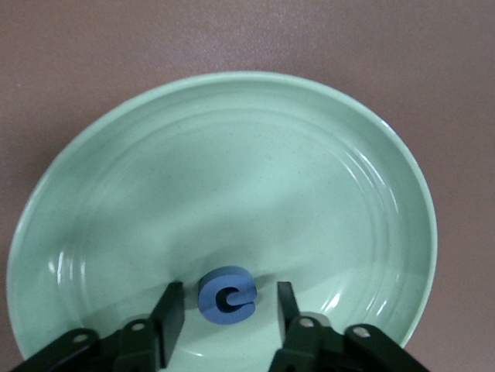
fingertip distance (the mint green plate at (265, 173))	0.071 m.
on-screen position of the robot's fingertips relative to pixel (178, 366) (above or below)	Above.
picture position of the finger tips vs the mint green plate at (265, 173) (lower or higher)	Lower.
